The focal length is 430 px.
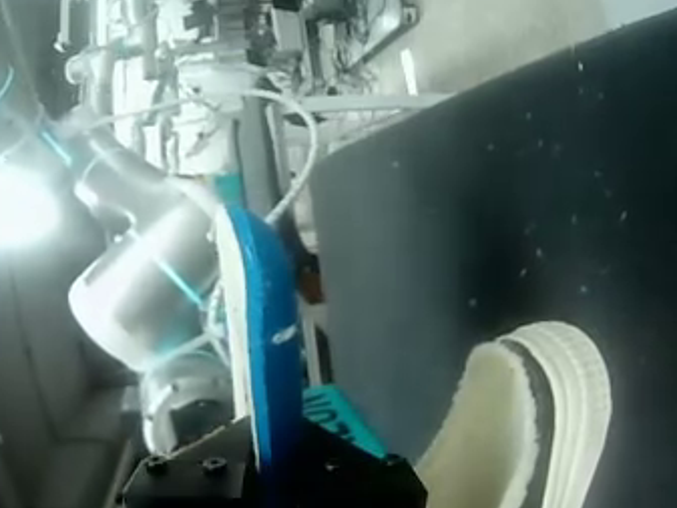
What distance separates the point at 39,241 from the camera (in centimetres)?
399.0

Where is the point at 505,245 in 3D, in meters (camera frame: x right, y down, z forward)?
(0.102, -0.005, 0.245)

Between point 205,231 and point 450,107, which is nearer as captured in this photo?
point 450,107

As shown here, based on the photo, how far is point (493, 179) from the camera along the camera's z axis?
247mm

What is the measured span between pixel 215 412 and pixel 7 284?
14.114 feet

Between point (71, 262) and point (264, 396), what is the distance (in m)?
5.861

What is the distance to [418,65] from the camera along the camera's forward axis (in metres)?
1.630

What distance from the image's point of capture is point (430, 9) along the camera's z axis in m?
1.435

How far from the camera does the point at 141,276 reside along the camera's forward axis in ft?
1.089

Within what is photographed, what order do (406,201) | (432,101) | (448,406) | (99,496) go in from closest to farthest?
(448,406), (406,201), (432,101), (99,496)

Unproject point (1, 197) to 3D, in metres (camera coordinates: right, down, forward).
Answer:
(-2.847, -0.524, 2.764)

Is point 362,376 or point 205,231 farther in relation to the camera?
point 362,376

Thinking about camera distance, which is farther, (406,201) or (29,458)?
(29,458)

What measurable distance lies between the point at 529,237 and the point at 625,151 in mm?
84

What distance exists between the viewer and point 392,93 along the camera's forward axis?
1916 mm

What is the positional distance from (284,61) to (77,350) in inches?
170.69

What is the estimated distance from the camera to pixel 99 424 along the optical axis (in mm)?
4500

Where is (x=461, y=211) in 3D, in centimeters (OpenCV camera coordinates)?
(8.6, -2.9, 28.8)

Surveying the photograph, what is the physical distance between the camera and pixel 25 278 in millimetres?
3596

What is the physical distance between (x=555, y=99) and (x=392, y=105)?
128.1 cm

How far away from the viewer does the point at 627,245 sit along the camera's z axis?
154 mm

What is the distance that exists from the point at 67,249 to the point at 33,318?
54.18 inches

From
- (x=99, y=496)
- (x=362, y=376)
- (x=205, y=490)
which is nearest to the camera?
(x=205, y=490)
